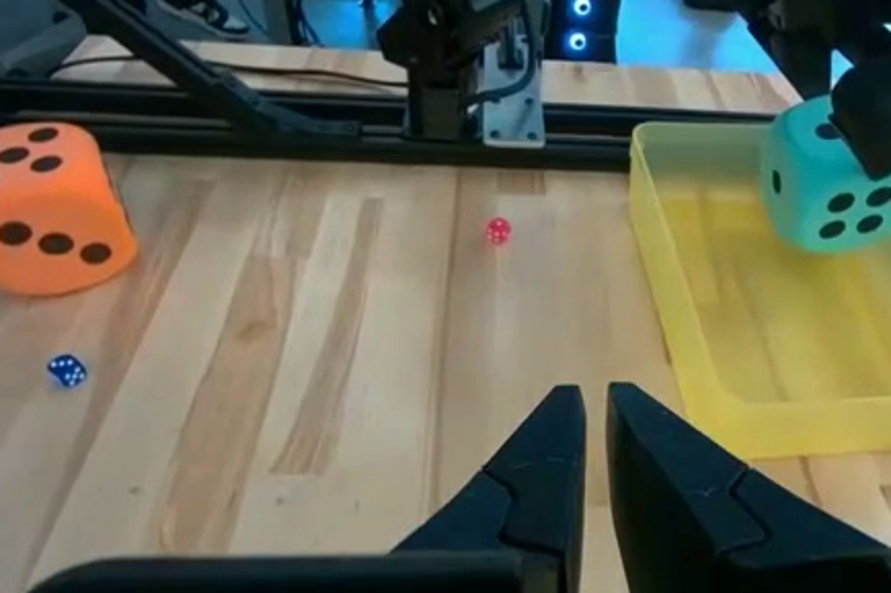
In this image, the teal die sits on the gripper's right.
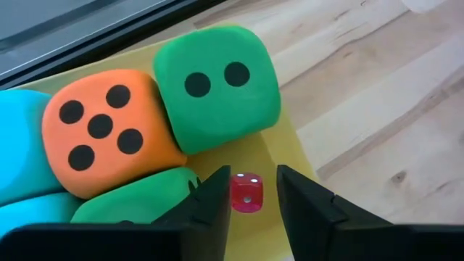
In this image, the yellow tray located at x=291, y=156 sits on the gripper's right.
